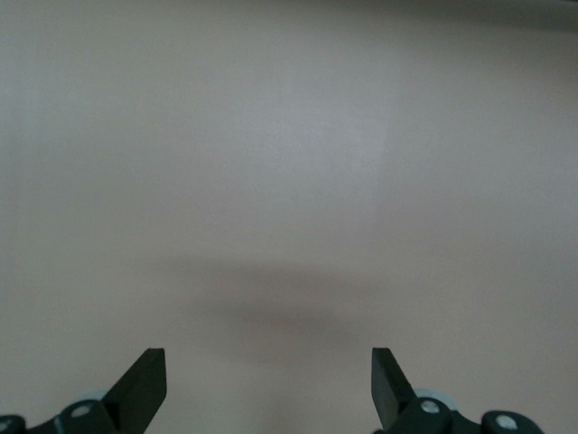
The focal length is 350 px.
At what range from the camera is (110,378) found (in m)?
0.659

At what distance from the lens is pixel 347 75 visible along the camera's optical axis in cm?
59.5

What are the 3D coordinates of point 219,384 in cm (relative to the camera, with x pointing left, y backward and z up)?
(13.7, -65.4, -30.7)

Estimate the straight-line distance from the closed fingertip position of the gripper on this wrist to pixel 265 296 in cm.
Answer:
47.8

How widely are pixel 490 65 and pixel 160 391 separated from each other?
67.7 centimetres

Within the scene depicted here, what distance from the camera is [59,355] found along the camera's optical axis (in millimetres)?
658

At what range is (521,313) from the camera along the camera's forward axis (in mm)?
625

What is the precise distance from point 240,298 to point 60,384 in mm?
391

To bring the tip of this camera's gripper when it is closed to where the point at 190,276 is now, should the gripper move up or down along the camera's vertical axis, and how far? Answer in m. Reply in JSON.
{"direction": "down", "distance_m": 0.038}

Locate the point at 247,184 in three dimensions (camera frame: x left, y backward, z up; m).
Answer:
(0.077, -0.618, 0.063)

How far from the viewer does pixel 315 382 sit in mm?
648

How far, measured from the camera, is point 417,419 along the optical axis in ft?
0.329

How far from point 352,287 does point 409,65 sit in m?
0.396

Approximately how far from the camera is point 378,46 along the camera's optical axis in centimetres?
58.9

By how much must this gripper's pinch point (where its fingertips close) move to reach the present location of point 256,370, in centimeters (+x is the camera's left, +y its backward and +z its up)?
(5.5, -48.5, -21.5)

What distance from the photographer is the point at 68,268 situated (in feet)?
2.105

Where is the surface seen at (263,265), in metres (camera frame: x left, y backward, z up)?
(0.051, -0.630, -0.080)

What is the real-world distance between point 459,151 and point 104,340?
2.394 feet

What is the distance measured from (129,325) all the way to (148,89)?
1.408 feet

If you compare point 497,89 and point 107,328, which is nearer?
point 497,89

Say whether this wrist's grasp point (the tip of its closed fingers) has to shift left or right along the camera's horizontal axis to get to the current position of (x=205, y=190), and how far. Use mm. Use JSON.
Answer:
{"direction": "left", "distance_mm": 143}

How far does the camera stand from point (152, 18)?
596mm

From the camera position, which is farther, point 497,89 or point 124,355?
point 124,355

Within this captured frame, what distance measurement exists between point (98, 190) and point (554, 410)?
0.923m
